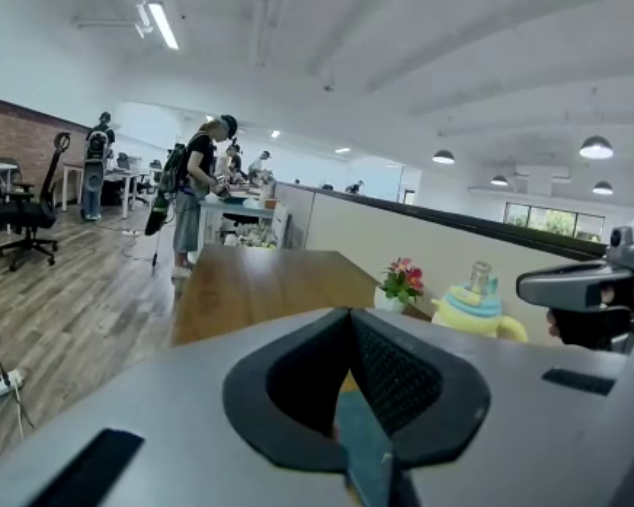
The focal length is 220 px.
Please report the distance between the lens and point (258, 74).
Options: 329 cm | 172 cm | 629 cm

329 cm

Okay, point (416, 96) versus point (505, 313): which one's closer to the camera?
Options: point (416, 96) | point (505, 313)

point (505, 313)

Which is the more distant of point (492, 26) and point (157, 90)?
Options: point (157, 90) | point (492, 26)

point (157, 90)

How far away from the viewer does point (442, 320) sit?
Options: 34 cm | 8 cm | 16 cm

34 cm

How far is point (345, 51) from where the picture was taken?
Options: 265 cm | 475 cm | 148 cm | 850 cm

265 cm

